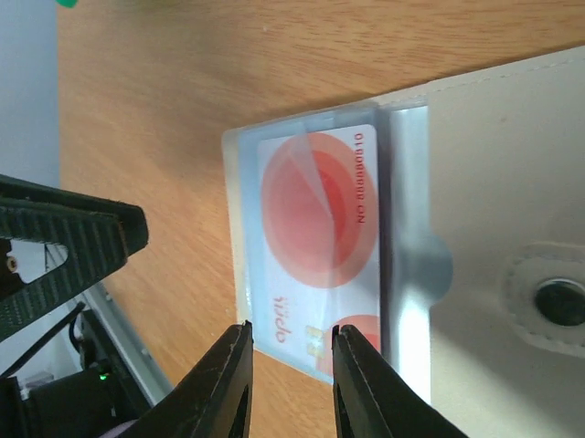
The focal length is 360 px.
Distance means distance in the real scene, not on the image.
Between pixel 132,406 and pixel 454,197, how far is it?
0.30 m
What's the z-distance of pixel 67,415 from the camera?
0.28 m
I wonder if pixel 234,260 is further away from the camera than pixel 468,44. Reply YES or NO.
YES
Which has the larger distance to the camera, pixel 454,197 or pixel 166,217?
pixel 166,217
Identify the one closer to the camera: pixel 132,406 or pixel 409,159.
pixel 409,159
